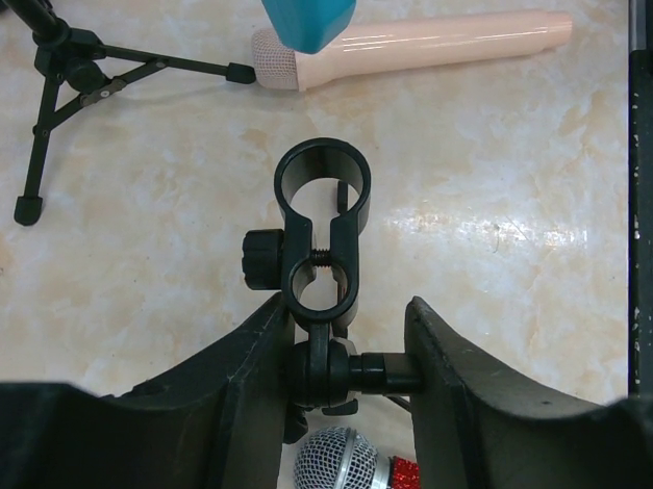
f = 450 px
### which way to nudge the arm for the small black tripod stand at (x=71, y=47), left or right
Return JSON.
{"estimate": "left"}

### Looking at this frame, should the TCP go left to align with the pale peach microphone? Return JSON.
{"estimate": false}

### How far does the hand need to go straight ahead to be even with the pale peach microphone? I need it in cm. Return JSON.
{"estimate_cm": 23.8}

